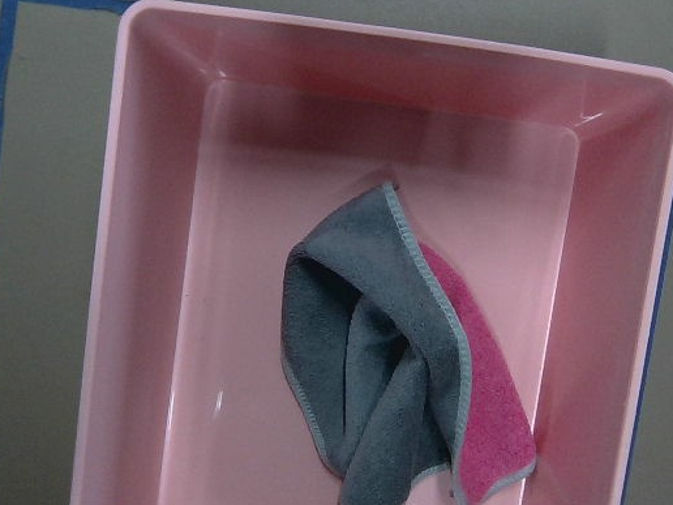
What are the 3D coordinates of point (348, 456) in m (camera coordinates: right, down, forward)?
(0.007, 0.119, 0.351)

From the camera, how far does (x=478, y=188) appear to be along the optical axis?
35.8 centimetres

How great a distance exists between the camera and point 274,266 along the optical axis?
36.6cm

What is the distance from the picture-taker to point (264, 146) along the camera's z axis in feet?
1.19

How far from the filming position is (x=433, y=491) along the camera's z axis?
370mm

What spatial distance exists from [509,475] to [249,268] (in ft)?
0.66

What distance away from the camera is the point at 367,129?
35.9 centimetres

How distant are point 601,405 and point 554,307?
81mm

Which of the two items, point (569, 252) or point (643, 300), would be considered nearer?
point (643, 300)

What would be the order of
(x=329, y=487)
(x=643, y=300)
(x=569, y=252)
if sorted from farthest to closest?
(x=329, y=487), (x=569, y=252), (x=643, y=300)

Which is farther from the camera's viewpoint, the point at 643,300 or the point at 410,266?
the point at 410,266

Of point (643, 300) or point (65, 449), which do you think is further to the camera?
point (65, 449)

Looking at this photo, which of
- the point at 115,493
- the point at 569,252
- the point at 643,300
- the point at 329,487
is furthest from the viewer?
the point at 329,487

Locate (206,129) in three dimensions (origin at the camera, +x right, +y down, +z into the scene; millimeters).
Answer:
(-77, -73, 362)

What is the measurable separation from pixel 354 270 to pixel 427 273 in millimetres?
39

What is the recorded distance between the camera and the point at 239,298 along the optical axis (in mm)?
367

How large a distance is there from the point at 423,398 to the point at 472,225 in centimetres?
10.8

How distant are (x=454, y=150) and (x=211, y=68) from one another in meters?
0.15

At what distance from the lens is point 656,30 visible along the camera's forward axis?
0.35 meters

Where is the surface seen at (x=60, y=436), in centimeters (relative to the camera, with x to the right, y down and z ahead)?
(-17.1, 11.4, 38.2)

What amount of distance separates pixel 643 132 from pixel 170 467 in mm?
326

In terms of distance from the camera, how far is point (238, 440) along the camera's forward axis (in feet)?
1.22

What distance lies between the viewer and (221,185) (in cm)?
36.4
